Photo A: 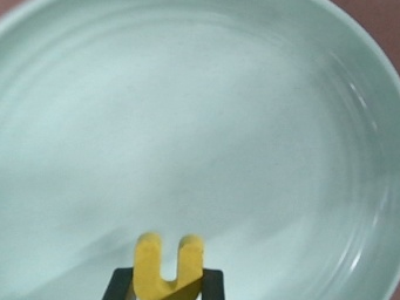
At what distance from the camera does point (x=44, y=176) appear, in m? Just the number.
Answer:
0.176
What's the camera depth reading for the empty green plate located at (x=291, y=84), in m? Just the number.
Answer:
0.181
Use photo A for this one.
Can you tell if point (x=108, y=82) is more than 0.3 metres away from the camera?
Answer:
No.
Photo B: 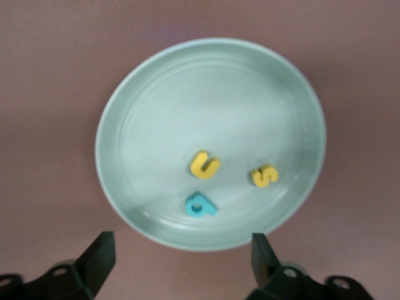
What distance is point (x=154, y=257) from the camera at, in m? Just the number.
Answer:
0.276
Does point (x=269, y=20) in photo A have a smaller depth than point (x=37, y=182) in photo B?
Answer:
Yes.
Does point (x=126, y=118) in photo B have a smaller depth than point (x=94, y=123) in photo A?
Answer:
No.
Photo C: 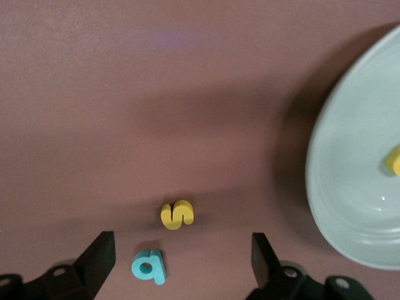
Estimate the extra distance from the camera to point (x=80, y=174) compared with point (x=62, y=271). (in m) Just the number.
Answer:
0.069
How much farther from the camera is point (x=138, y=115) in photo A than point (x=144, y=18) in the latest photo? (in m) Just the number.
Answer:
0.028
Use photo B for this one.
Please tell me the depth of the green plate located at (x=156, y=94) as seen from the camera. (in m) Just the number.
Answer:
0.203
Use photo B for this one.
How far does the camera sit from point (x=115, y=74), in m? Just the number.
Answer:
0.198
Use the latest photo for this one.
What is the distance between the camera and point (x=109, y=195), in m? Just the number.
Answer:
0.183
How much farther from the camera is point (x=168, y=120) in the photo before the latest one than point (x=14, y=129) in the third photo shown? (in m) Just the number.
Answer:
0.052
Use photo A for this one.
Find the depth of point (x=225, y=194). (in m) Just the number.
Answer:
0.194
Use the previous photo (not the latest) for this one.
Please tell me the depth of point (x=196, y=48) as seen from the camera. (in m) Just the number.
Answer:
0.180
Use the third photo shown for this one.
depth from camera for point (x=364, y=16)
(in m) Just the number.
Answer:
0.158
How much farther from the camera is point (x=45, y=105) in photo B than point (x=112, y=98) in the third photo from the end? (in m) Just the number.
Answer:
0.029
